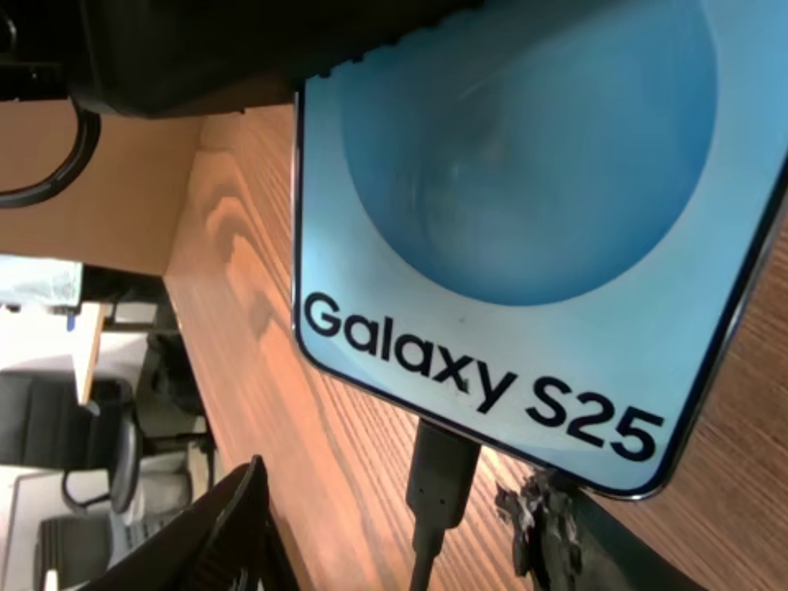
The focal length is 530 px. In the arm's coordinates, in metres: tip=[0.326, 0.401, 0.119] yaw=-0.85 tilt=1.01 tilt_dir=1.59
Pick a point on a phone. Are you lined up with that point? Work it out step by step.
Phone: at (554, 153)
Going straight down, the gripper lands at: (439, 482)
Offset right in the picture ≈ 0.038 m
Offset up in the picture ≈ 0.049 m
Picture right, in the arm's axes = (cos(yaw), sin(yaw)) = (cos(-0.85), sin(-0.85)) = (0.660, -0.751)
Picture up, in the arm's axes = (-sin(yaw), cos(yaw)) = (0.751, 0.660)
Move = offset right × picture right + offset up × picture up = 0.038 × (0.660, -0.751) + 0.049 × (0.751, 0.660) = (0.062, 0.004) m
New position = tip + move = (0.326, 0.401) + (0.062, 0.004) = (0.388, 0.405) m
Distance to move = √(0.062² + 0.004²) = 0.062 m
Lined up (within 0.02 m)? 0.062 ≥ 0.02, so no
